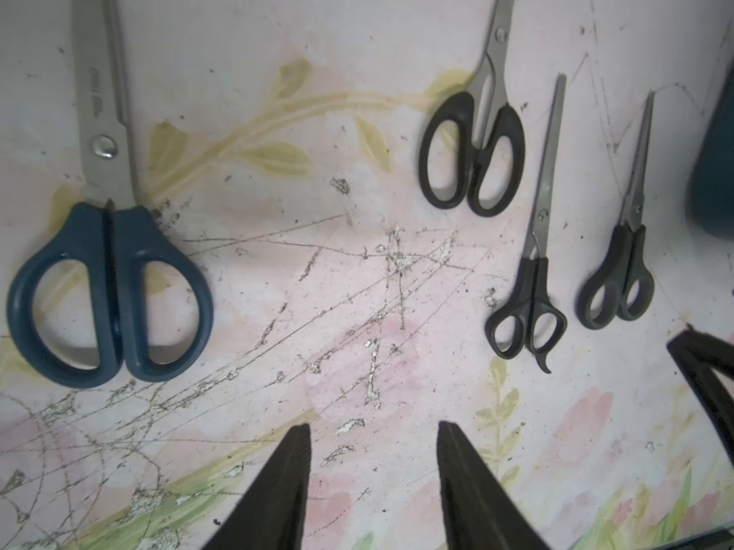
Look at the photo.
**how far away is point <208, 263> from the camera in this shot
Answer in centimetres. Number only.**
13.9

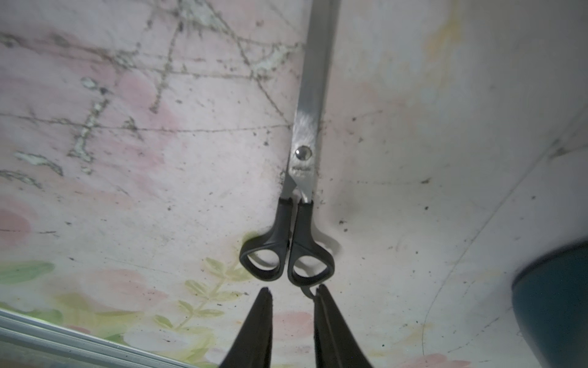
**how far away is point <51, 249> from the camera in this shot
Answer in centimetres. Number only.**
12.6

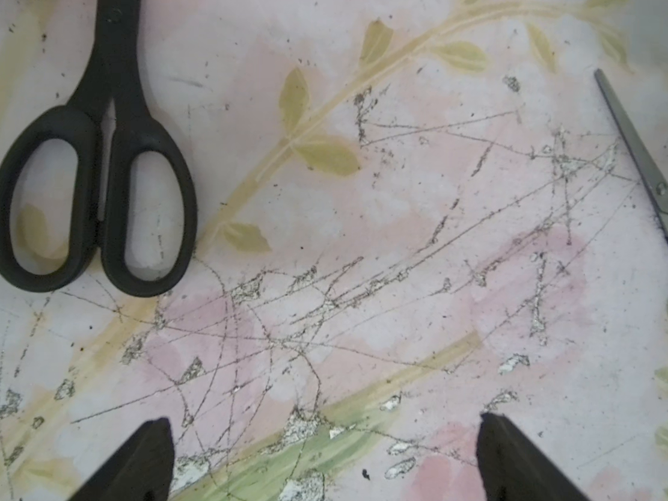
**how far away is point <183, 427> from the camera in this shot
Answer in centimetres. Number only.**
17.5

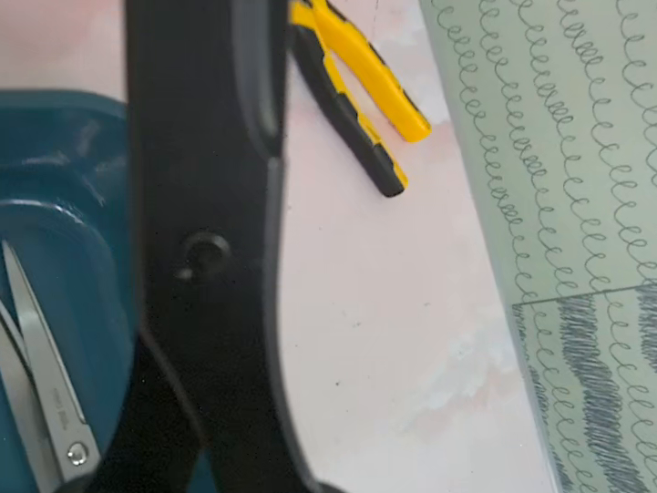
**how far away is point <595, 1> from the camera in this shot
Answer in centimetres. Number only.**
46.5

